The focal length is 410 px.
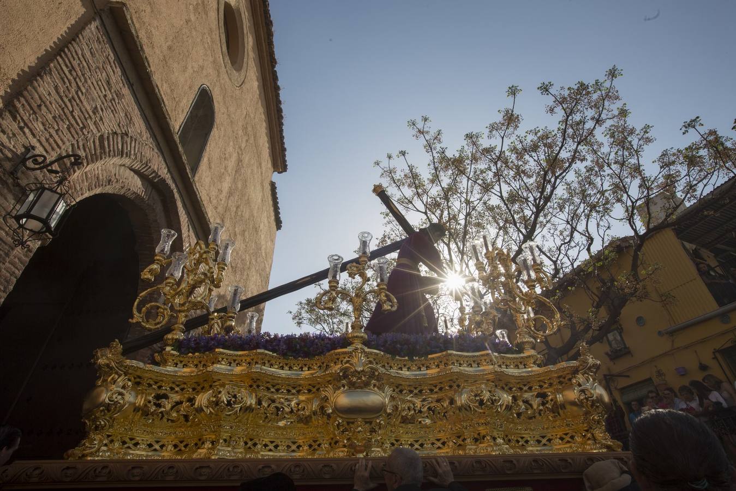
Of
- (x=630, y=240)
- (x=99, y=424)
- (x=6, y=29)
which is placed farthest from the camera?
(x=630, y=240)

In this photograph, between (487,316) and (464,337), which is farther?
(487,316)

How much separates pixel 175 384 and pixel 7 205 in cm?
235

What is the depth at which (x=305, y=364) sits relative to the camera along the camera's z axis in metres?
3.35

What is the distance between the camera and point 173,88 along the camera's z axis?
7.13 m

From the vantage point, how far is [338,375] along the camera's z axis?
3102mm

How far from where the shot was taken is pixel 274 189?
1597 cm

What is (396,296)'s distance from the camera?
4.85 m

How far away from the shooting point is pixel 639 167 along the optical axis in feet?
38.9

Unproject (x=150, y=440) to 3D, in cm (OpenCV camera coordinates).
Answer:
(-153, 137, 287)

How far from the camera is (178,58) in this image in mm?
7270

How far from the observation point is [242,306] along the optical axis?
230 inches

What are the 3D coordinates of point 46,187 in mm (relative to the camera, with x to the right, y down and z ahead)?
(-2964, -530, 3746)

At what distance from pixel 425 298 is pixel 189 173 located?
4875mm

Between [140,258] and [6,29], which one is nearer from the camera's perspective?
[6,29]

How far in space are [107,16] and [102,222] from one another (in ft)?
12.1

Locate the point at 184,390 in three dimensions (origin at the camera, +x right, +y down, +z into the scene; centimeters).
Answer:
(-140, 111, 311)

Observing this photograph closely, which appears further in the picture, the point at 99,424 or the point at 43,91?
the point at 43,91

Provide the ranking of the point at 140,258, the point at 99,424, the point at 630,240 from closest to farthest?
the point at 99,424 < the point at 140,258 < the point at 630,240

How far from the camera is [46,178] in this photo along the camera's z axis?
4.05 m

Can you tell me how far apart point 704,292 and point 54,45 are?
797 inches

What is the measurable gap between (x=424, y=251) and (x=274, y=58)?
35.5 ft

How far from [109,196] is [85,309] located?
2.39 metres
